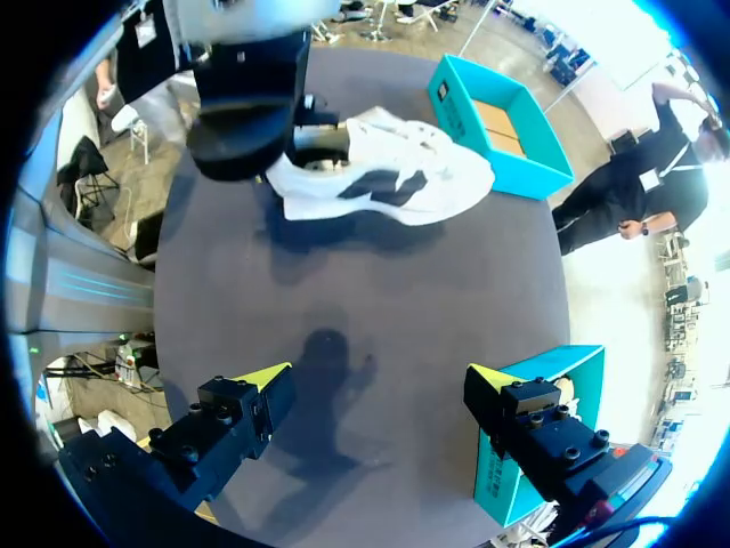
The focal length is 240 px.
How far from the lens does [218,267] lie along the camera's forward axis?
0.36 meters

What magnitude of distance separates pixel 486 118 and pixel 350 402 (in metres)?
0.81

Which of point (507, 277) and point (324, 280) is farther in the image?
point (507, 277)

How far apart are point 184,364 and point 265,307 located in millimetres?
211

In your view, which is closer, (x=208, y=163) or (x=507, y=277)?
(x=208, y=163)

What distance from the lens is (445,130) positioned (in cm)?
48.1

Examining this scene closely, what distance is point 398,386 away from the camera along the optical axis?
0.39 metres

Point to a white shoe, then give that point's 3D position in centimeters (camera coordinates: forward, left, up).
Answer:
(388, 172), at (22.7, -0.7, 10.9)

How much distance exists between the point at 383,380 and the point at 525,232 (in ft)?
1.55

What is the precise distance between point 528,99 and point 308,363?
89.8 cm

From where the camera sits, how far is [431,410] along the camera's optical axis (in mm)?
398

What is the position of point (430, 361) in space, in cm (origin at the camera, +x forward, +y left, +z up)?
(41.2, -9.0, -14.6)

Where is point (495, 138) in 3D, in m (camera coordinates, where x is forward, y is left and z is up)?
(0.541, -0.326, 0.404)

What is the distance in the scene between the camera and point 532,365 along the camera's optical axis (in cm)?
40.4

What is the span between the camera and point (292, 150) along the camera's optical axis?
0.21m

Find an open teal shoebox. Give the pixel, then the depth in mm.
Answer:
[502,125], 562 mm

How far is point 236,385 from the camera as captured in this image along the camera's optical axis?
0.236 feet

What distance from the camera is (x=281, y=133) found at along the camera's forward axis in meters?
0.11

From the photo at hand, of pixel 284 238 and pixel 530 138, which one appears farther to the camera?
pixel 530 138
